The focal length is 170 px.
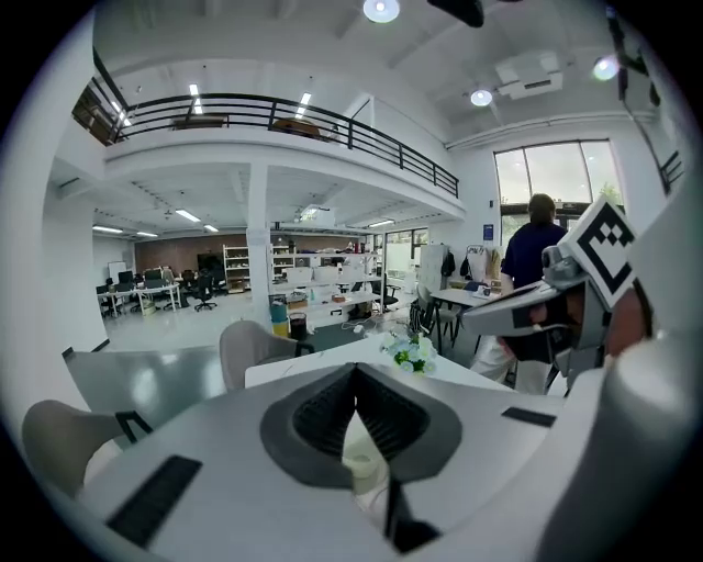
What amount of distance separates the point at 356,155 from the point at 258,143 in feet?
4.703

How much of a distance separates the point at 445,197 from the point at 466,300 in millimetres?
3274

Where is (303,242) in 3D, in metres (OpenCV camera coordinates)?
(-1.754, -1.462, 5.981)

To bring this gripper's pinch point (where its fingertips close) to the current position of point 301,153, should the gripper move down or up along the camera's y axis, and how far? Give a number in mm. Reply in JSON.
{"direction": "up", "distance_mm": 1837}

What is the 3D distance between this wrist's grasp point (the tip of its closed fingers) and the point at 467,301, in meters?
1.757

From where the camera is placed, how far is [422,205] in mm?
3456

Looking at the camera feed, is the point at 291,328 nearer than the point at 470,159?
Yes

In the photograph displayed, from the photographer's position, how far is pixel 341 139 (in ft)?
8.005

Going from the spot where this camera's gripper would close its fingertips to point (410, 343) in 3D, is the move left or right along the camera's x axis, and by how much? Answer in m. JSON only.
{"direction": "right", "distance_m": 0.169}

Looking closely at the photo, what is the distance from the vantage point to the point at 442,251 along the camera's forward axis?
4.522 meters

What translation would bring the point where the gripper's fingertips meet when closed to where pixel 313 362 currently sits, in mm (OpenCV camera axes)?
(-150, 262, 479)

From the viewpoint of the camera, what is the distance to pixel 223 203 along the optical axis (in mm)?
3318

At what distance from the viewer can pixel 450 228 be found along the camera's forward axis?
4571mm

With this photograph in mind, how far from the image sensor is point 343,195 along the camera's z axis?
3.420 m

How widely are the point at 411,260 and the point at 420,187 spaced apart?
3.229 metres

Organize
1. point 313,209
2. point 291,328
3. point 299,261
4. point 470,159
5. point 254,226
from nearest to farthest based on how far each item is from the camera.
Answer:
point 254,226, point 291,328, point 313,209, point 470,159, point 299,261

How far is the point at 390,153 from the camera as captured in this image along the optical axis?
2863 millimetres

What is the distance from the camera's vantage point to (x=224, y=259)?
5.132 metres

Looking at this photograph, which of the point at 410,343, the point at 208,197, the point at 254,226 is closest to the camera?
the point at 410,343

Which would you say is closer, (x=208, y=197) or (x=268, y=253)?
(x=268, y=253)

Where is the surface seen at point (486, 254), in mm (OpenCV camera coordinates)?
(3509, -697, 3557)

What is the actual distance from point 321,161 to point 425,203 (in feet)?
7.857

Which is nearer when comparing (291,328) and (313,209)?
(291,328)

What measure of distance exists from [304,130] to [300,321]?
300.0 centimetres

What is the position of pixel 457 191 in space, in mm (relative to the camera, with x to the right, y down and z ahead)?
(3329, -2793, 4257)

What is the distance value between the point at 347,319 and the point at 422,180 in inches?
128.62

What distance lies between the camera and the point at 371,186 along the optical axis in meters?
2.575
